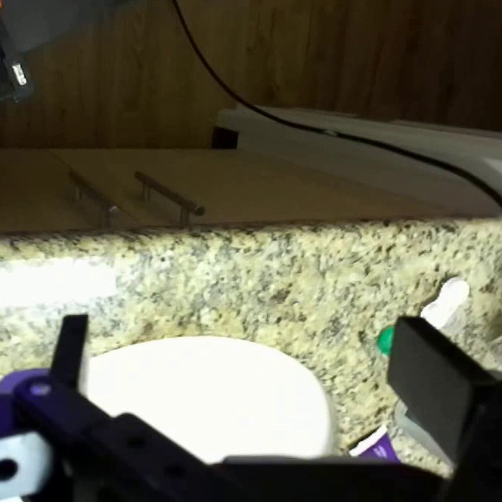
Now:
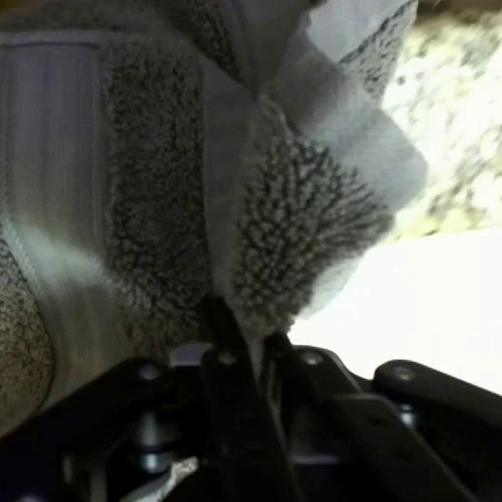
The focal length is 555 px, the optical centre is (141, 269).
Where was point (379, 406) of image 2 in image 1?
on the gripper
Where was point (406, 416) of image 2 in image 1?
on the gripper
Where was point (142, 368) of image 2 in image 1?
on the gripper
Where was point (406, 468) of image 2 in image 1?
on the gripper
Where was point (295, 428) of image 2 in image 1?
on the gripper
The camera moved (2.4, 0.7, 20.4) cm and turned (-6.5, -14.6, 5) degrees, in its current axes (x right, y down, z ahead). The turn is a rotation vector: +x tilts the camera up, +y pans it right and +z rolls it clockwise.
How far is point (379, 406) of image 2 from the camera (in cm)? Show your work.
Same point in image 1: it moves with the camera, so can't triangulate
Estimated depth ~ 10.2 cm
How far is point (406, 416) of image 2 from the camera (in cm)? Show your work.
Same point in image 1: it moves with the camera, so can't triangulate
Estimated depth ~ 11.5 cm
